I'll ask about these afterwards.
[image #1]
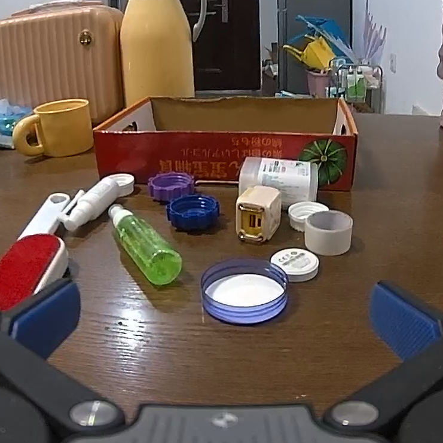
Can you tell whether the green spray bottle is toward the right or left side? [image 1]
Left
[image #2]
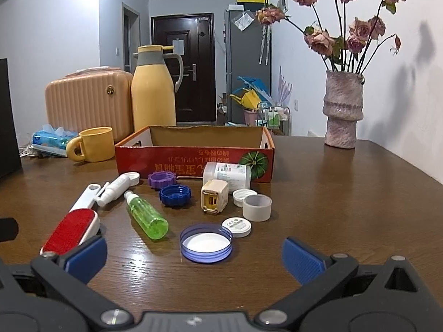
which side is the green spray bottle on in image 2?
Left
